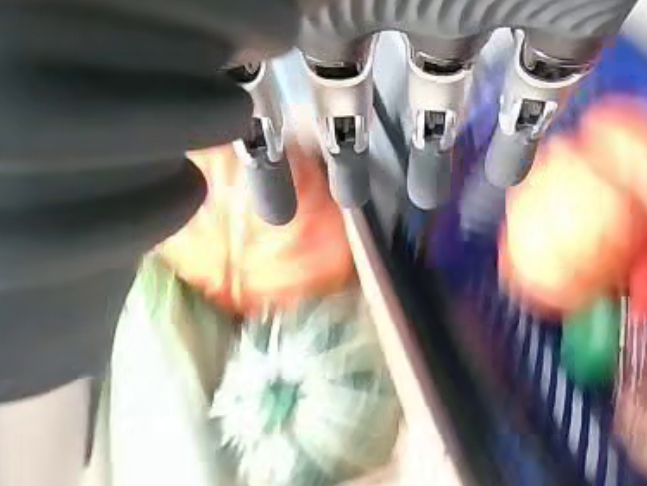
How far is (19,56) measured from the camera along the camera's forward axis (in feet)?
0.157

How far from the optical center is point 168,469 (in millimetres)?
532

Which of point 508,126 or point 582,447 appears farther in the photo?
point 582,447

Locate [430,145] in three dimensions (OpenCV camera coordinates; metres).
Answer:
(0.032, -0.028, 0.165)

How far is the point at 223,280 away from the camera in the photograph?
1.980ft

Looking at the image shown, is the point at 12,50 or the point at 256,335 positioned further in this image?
the point at 256,335

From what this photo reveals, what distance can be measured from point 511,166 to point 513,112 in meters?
0.025

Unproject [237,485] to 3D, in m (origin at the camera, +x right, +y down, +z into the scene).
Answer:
(-0.086, 0.241, 0.526)

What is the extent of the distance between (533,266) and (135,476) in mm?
451

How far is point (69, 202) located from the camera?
5.4 cm

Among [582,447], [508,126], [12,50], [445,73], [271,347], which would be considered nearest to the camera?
[12,50]

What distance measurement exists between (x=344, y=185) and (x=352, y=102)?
0.035 m

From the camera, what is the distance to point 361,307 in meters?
0.515

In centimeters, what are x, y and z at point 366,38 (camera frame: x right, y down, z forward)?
(1.0, -4.3, 12.5)

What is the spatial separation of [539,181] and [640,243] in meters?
0.108

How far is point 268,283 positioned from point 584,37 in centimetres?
49.8

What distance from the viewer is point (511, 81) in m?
0.141

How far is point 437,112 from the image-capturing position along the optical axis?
153 mm

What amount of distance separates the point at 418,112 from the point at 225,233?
44.3 cm

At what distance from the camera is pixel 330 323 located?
0.508 m

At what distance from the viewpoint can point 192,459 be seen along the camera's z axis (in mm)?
518

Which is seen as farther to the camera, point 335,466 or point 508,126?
point 335,466

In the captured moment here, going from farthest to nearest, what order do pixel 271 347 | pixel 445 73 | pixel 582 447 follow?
pixel 271 347 > pixel 582 447 > pixel 445 73
